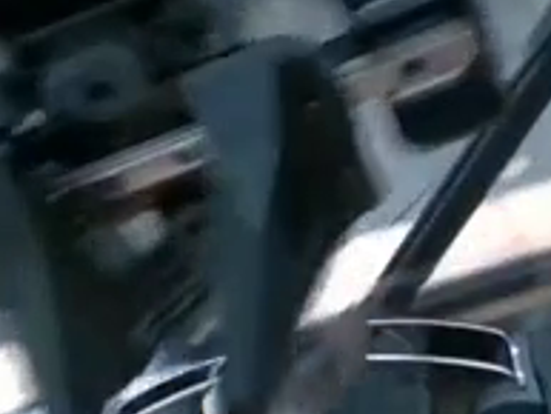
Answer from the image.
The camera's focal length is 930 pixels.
1. What is the depth value of the surface at (272, 124)?
~204 millimeters
2. From the viewpoint of this shot, is the surface at (361, 187) under 100 millimeters away?
nope
3. Looking at this photo, what's the depth of the surface at (349, 187)?
~227 millimeters
4. How far does the camera sit from the surface at (186, 27)?
~232 millimeters
5. How far do you reckon the surface at (535, 301) is from the surface at (361, 187)?
~412 millimeters
6. Which is further off, the surface at (392, 306) or the surface at (352, 275)?
the surface at (352, 275)
7. please estimate depth for the surface at (535, 301)
~605 millimeters
